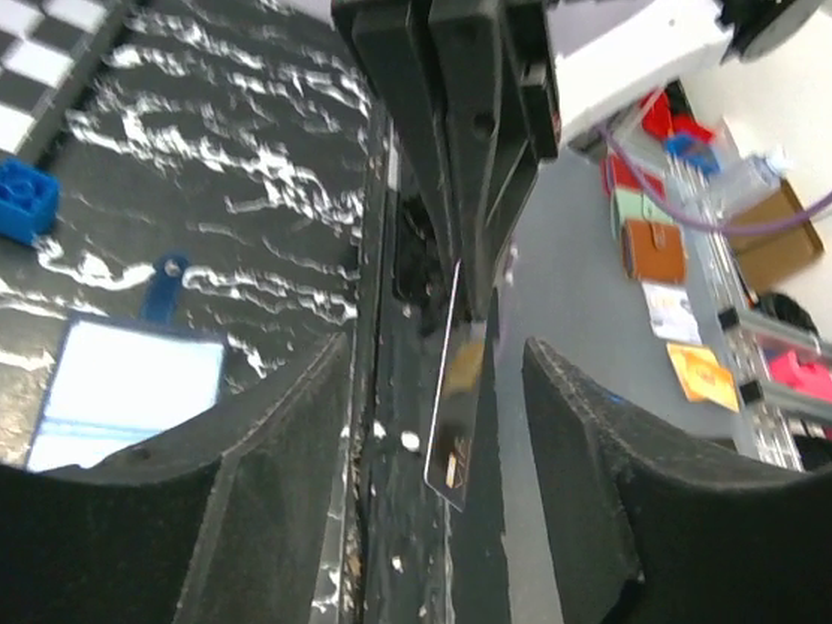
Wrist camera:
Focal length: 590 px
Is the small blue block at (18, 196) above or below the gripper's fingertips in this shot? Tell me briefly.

In the shot, the small blue block at (18, 196) is above the gripper's fingertips.

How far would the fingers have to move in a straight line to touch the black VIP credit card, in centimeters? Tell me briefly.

Around 8.3cm, I'd say.

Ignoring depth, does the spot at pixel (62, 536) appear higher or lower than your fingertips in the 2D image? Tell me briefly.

In the 2D image, the spot at pixel (62, 536) appears lower than the fingertips.

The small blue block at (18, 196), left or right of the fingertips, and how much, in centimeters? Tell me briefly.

It comes to 26.9cm to the left.

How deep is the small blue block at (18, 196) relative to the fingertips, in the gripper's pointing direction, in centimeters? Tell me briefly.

Still 19.5cm.

